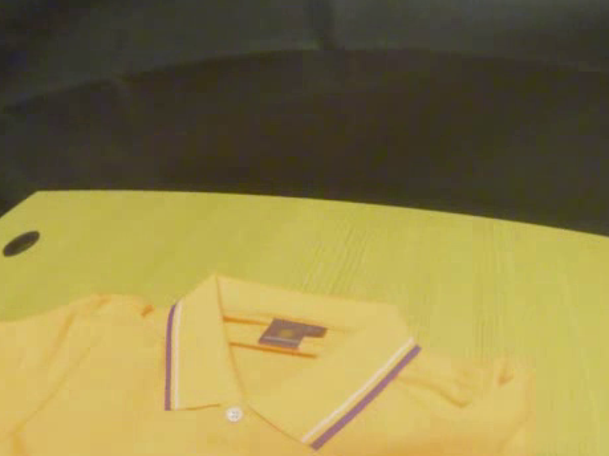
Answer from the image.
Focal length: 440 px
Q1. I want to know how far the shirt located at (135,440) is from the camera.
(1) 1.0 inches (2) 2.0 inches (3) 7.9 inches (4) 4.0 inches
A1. 3

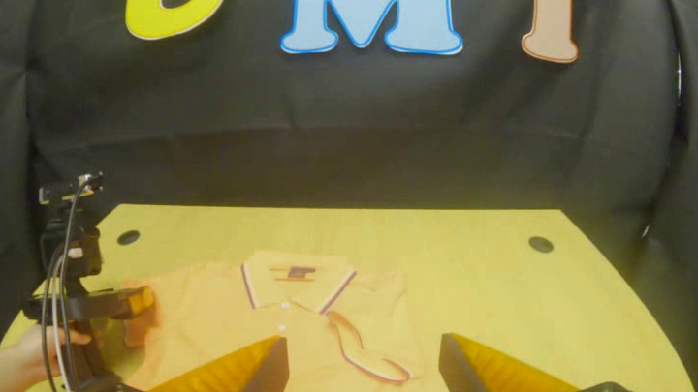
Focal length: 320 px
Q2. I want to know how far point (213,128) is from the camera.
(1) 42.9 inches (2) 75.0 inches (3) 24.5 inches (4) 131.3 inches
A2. 3

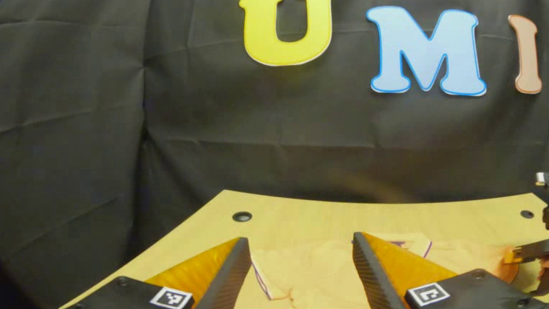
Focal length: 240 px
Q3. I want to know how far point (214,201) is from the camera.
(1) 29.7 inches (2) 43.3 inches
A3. 1

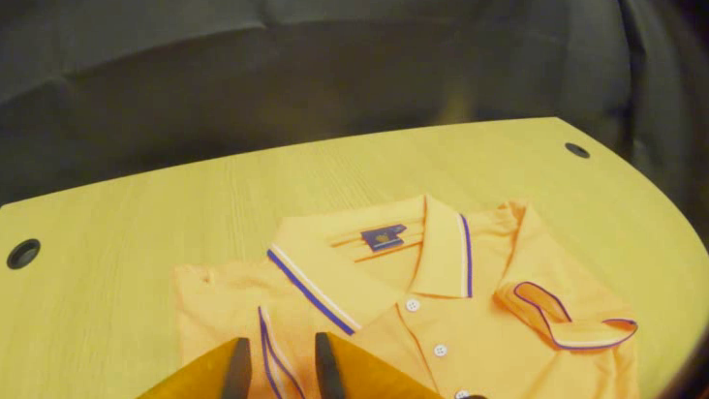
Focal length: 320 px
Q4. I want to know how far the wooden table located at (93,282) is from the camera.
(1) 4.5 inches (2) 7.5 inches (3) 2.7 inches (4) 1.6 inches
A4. 2

